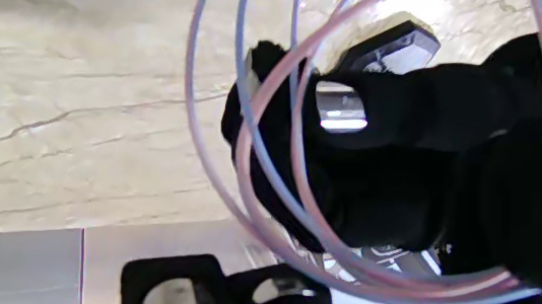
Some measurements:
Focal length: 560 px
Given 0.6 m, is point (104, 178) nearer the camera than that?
Yes
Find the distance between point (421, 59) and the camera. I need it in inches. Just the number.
18.8
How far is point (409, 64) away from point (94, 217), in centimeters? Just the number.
31.0
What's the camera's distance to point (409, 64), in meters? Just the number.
0.472
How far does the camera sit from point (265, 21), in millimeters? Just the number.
373
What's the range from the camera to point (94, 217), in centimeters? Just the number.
51.4
